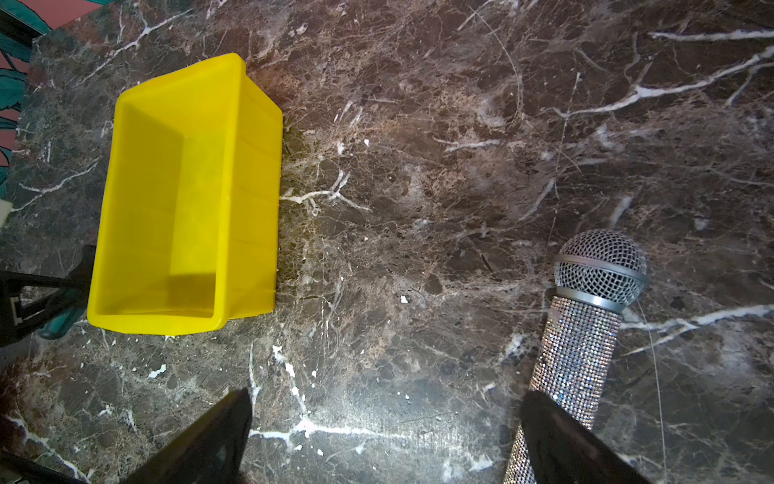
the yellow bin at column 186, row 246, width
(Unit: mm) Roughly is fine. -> 174 mm
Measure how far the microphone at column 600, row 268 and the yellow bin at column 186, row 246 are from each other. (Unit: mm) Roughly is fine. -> 402 mm
